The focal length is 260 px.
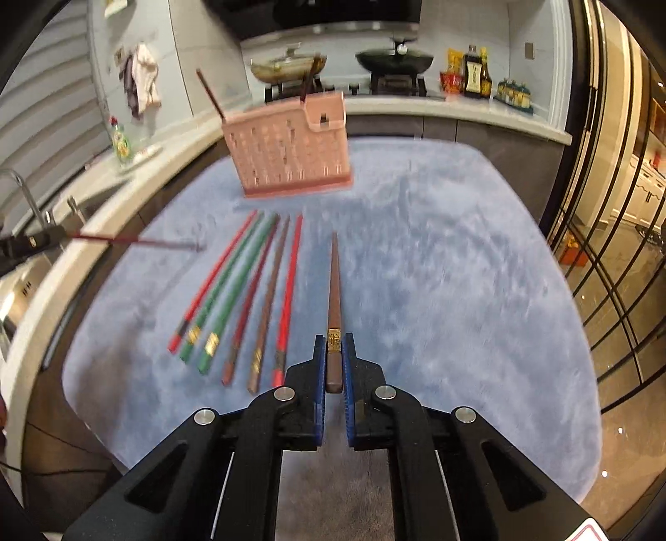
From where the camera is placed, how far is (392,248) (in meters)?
0.280

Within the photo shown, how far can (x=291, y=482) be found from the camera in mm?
139

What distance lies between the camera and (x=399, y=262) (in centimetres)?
26.3

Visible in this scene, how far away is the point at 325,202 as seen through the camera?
36.2 centimetres

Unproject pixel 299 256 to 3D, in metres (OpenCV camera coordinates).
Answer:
(-0.040, -0.026, 0.290)

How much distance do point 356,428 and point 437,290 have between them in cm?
19.4

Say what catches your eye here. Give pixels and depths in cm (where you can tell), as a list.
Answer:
- brown chopstick (334, 300)
- pink basket (291, 154): 34.3 cm

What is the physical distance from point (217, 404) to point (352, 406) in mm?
165

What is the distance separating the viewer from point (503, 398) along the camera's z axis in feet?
0.509

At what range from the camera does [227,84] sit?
2.874 feet

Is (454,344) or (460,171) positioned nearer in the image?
(454,344)

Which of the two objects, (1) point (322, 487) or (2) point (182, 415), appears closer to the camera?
(1) point (322, 487)

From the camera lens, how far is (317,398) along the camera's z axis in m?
0.079

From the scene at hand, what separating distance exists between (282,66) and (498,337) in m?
1.039

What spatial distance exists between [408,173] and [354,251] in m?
0.215

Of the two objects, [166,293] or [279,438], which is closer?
[279,438]

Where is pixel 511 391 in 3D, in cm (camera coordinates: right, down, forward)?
(14.2, 9.0, 15.7)

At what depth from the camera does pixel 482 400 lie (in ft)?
0.521
